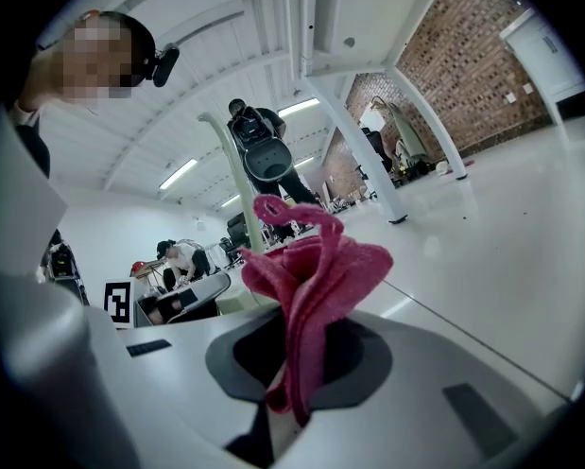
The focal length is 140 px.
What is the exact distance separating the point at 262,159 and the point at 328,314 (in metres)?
1.164

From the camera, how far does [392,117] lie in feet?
5.457

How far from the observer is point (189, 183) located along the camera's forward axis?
3727 mm

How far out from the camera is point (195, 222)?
14.560ft

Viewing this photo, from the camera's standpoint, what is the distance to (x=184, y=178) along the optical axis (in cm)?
332.3

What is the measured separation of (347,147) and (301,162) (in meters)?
2.359

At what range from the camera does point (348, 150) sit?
12.488 ft

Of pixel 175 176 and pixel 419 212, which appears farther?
pixel 175 176

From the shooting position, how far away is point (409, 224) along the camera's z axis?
0.347 meters

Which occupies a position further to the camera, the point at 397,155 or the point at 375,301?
the point at 397,155

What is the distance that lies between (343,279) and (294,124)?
4.631 meters

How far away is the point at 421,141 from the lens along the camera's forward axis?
1.327 m

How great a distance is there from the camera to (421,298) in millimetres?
124

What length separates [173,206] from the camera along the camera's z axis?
3.784 metres

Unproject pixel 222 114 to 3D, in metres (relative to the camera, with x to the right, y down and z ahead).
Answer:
(-1.461, -2.416, 2.226)

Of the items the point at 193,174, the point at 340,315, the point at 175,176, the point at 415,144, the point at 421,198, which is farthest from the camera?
the point at 193,174

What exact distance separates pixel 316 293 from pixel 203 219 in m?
5.969

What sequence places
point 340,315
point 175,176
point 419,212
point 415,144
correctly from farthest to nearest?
point 175,176 > point 415,144 > point 419,212 > point 340,315

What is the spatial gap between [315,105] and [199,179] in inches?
155.74

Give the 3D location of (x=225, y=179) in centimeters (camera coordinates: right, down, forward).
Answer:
(-240.3, -194.9, 463.4)

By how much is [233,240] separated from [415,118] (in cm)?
442.0

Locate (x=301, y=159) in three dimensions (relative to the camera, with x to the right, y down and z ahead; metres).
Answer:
(0.386, -3.268, 5.721)

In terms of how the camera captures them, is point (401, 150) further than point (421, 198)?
Yes
